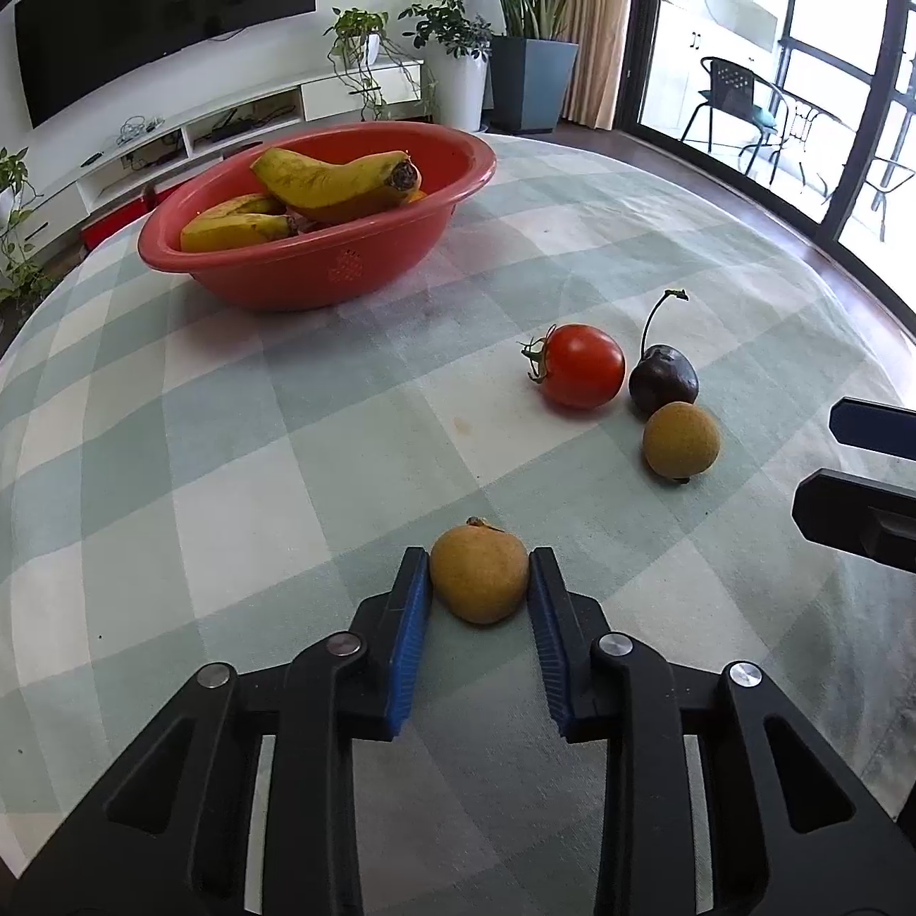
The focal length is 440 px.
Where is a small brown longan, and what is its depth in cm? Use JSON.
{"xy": [480, 578], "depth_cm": 11.8}
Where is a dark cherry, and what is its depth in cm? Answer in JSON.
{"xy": [663, 380], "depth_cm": 16.6}
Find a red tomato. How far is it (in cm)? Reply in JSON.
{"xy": [582, 366], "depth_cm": 16.4}
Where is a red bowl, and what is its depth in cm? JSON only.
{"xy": [322, 261], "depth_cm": 16.9}
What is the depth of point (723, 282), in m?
0.248
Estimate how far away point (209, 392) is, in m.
0.182
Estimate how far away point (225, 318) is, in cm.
21.3
